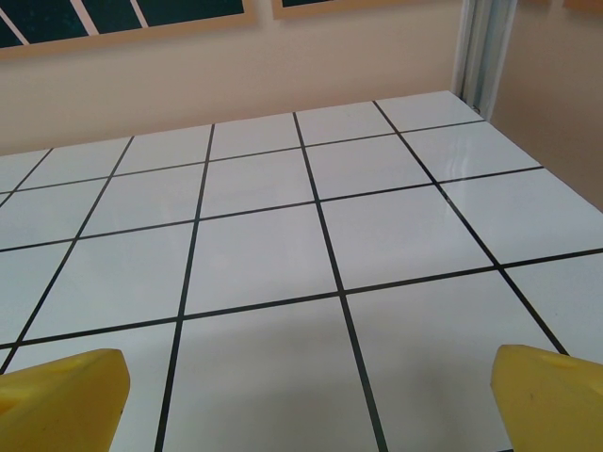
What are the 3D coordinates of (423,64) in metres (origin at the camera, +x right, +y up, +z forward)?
(0.153, 0.208, 0.464)

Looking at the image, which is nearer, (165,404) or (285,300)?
(165,404)

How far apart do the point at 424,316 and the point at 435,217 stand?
0.093 meters

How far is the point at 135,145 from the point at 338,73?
0.850 feet

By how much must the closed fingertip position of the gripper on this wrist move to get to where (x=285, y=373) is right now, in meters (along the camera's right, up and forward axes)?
(-0.010, -0.039, 0.098)

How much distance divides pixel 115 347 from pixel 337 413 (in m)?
0.133

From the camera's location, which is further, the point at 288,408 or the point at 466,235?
the point at 466,235

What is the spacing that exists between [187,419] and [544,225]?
0.255m

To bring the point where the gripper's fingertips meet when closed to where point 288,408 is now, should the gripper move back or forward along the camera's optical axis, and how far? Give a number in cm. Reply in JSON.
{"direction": "forward", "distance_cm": 8.4}

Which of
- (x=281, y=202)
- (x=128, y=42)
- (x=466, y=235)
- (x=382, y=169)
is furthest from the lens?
(x=128, y=42)

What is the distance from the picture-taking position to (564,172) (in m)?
0.358

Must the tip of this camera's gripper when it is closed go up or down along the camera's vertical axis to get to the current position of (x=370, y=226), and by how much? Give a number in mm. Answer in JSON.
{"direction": "up", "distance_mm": 37}

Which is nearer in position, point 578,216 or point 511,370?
point 511,370

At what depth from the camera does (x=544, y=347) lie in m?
0.187

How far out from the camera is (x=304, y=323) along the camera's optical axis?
21.4 cm

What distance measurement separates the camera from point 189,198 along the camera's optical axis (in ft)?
1.089

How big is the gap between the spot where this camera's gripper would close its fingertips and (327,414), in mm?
96

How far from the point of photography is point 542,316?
201 mm

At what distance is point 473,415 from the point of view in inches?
6.52

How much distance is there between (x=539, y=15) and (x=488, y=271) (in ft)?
0.991

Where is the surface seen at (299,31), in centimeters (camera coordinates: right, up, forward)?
(-0.2, 22.7, 42.3)

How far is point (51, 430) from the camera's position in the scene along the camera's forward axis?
68 millimetres

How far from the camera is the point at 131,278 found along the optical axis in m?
0.259

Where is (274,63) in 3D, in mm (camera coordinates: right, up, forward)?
(-32, 198, 440)

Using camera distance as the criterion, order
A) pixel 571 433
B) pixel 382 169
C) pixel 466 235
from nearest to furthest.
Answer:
1. pixel 571 433
2. pixel 466 235
3. pixel 382 169

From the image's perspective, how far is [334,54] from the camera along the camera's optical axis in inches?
17.43

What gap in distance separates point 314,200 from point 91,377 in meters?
0.243
